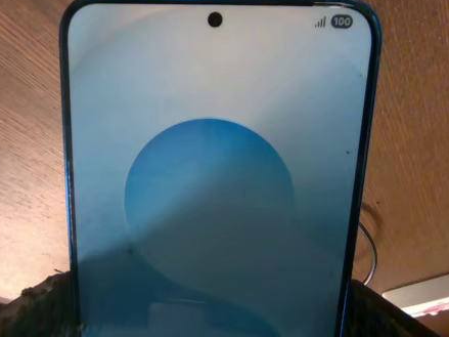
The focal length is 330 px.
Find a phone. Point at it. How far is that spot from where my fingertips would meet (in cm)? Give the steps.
Where the fingertips would meet: at (210, 295), depth ≈ 9.5 cm
Phone: at (220, 84), depth ≈ 7.5 cm
Ahead = object depth − fingertip depth = 7.5 − 9.5 = -2.0 cm
Right of the fingertips ≈ 0.2 cm
Down from the fingertips ≈ -5.5 cm
Total distance = √(ahead² + right² + down²) = √((-2.0)² + 0.2² + (-5.5)²) = 5.9 cm
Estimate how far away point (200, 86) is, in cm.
7.6
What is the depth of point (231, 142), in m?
0.079
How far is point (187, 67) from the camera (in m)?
0.074
